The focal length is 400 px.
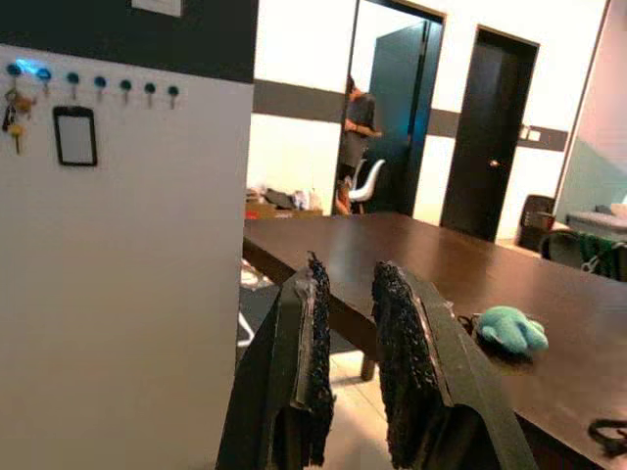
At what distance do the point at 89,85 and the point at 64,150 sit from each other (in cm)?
10.8

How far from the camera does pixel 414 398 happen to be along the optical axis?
0.072 m

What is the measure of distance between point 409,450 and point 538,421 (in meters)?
0.416

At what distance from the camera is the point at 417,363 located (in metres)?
0.074

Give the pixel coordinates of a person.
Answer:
(357, 127)

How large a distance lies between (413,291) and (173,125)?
26.92 inches

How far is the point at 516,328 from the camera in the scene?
509 millimetres

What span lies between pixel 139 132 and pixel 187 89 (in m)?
0.110

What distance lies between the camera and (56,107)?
602mm

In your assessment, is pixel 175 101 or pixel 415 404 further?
pixel 175 101

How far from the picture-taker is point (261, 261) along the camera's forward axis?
31.33 inches

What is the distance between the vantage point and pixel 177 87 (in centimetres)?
67.4

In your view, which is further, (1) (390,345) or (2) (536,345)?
(2) (536,345)

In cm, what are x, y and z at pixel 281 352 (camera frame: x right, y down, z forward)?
(-0.6, 2.3, 7.6)

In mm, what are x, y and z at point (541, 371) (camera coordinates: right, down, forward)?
(283, 174, 487)

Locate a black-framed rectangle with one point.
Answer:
(75, 134)

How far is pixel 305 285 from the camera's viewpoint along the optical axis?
9.3cm

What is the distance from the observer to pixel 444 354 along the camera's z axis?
7.5 cm

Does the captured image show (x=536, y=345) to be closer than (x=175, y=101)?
Yes
